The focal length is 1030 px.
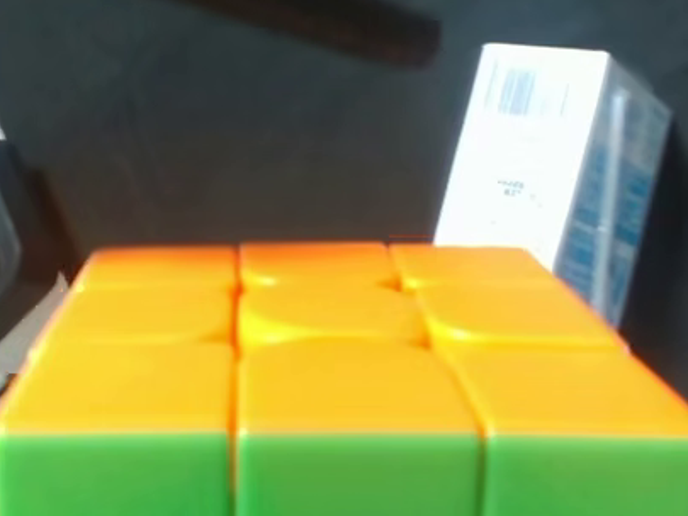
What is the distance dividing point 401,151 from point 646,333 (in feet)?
0.38

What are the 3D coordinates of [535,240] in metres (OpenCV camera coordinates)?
(0.055, -0.005, 0.302)

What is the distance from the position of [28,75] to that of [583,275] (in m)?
0.34

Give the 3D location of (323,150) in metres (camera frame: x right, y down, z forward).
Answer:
(-0.008, -0.045, 0.426)

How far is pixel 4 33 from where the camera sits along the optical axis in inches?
21.86

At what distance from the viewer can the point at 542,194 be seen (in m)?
0.30

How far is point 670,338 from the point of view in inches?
13.37

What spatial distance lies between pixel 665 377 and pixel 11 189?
310 millimetres

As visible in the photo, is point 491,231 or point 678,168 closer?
point 491,231

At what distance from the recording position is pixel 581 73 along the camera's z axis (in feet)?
0.99

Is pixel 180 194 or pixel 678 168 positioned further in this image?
pixel 180 194

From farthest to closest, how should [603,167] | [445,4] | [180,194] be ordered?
[180,194], [445,4], [603,167]

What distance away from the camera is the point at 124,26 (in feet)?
1.65

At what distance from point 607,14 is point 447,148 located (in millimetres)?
74

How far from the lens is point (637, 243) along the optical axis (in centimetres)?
34.9

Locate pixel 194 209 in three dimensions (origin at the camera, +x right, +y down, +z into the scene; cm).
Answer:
(-6.7, -2.2, 45.9)

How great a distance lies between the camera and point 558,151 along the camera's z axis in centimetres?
30.2

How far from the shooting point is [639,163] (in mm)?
329

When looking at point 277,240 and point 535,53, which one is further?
point 277,240

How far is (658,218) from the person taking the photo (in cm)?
34.7

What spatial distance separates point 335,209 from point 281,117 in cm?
5.2

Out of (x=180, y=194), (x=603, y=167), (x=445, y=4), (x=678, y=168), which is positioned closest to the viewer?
(x=603, y=167)

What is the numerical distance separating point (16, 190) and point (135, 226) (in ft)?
0.21
